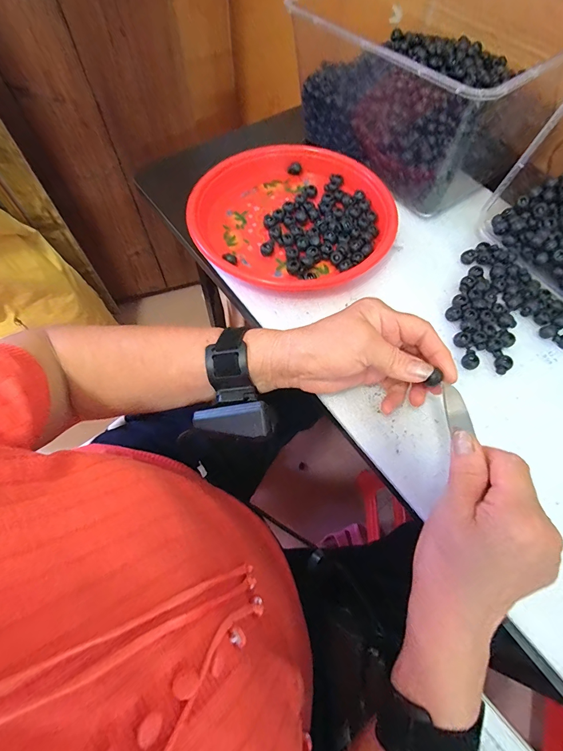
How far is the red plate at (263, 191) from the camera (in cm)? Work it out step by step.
Endpoints: (185, 218), (398, 218)
True span ≈ 25.4 cm
Span in pixels = 398 - 185 = 213 px
Focal length ≈ 360 px
Distance = focal length · true span / span in pixels = 360 · 25.4 / 213 = 42.9 cm
